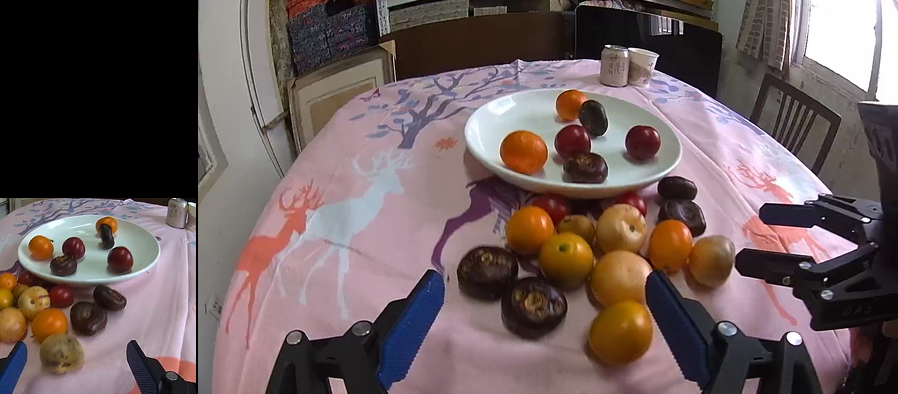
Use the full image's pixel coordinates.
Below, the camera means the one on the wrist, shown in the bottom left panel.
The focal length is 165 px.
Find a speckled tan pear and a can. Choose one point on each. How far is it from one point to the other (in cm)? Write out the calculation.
Speckled tan pear: at (62, 353), depth: about 13.6 cm
Can: at (177, 211), depth: about 36.1 cm
Gap across the image: about 42.8 cm
Depth gap = 36.1 - 13.6 = 22.5 cm
Total distance = sqrt(gap across the image^2 + depth gap^2) = sqrt(42.8^2 + 22.5^2) = 48.4 cm
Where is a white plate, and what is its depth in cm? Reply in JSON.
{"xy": [151, 246], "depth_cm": 26.6}
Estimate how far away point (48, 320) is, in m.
0.168
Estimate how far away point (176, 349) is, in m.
0.155
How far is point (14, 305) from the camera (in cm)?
20.9
